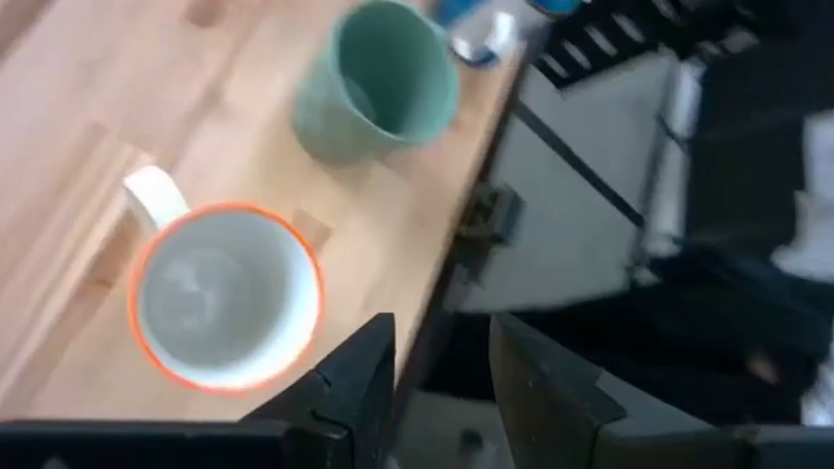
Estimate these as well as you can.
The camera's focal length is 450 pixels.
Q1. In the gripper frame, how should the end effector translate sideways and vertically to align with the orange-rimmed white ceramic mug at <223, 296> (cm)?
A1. Move the gripper 13.2 cm left and 7.2 cm down.

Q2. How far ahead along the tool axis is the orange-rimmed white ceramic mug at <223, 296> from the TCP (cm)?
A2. Roughly 17.3 cm ahead of the tips.

